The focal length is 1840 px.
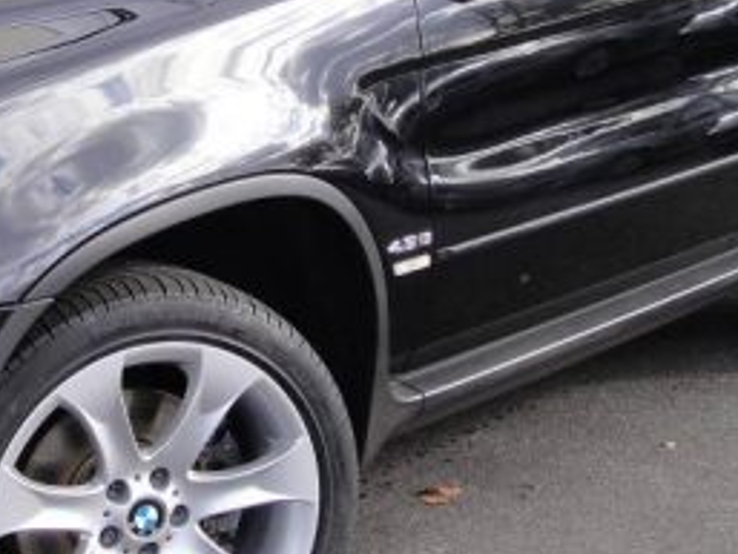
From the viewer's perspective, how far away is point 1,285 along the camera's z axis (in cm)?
275

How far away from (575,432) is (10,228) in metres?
2.33

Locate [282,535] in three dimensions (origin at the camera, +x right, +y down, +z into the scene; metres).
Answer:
(-0.15, 0.46, 3.32)

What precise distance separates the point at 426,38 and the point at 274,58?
1.29 feet

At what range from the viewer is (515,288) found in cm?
383

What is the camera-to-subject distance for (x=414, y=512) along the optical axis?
4239 mm

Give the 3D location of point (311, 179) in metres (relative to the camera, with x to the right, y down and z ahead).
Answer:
(-0.10, -0.17, 3.23)

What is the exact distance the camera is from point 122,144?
2935mm

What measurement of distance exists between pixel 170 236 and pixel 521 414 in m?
1.91

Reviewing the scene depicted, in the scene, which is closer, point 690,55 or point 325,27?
point 325,27

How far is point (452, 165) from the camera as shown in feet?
11.7

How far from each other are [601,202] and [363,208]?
786 millimetres

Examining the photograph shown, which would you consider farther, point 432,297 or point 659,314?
point 659,314

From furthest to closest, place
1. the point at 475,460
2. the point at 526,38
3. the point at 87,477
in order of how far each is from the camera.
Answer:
the point at 475,460, the point at 526,38, the point at 87,477

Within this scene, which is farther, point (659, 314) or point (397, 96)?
point (659, 314)

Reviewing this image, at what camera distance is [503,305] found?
3831 mm

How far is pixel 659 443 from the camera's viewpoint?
4729mm

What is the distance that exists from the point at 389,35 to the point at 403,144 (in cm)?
21

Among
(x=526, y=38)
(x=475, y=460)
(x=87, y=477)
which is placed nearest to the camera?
(x=87, y=477)

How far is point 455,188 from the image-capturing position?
3575mm

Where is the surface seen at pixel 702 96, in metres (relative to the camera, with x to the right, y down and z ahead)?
(0.75, -0.41, 4.23)

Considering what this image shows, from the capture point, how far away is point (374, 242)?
11.2 ft

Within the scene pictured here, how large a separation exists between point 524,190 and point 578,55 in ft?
1.06
